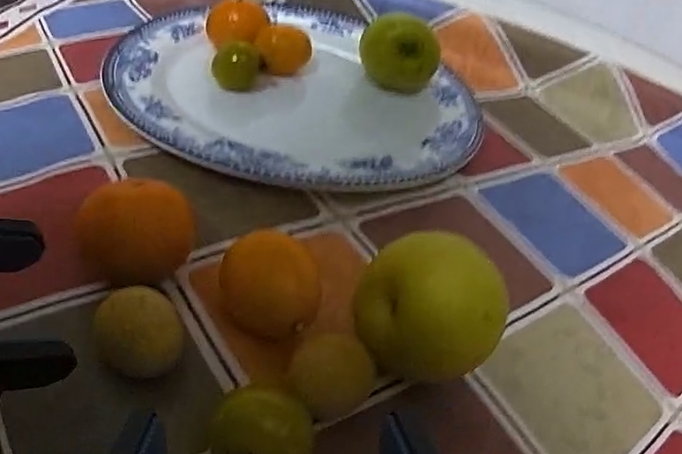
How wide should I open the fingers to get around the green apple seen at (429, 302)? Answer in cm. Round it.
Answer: I'd say 5cm.
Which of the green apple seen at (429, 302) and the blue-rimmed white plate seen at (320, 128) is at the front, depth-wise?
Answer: Closer: the green apple
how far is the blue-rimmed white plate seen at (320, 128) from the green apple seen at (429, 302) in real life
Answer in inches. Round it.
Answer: Looks like 6in.
